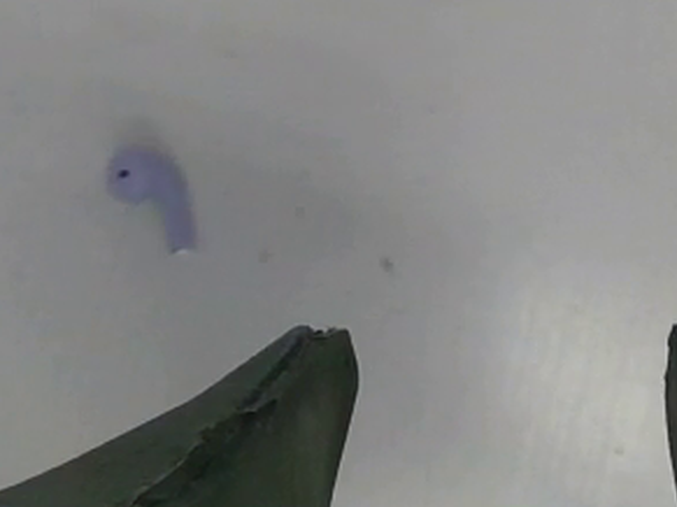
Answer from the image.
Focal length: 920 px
3D dist the spot at pixel (x=180, y=336) to the spot at pixel (x=582, y=438): 12 cm.
straight-line distance the spot at pixel (x=340, y=75) to the spot at pixel (x=554, y=224): 8 cm.
3D distance between the spot at pixel (x=459, y=436) and the spot at pixel (x=573, y=366): 4 cm.
